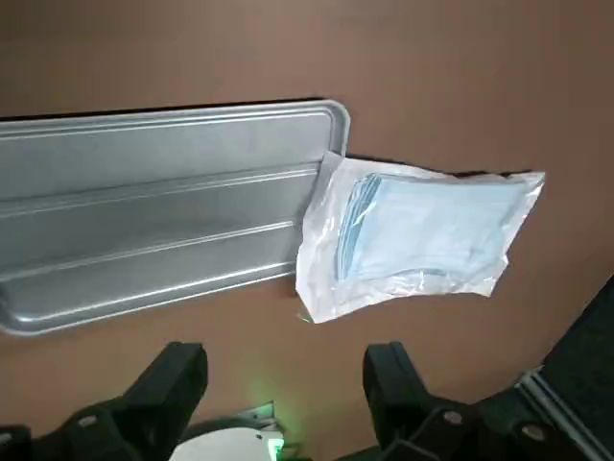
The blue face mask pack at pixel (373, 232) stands 34mm high.
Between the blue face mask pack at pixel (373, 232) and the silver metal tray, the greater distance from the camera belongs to the blue face mask pack.
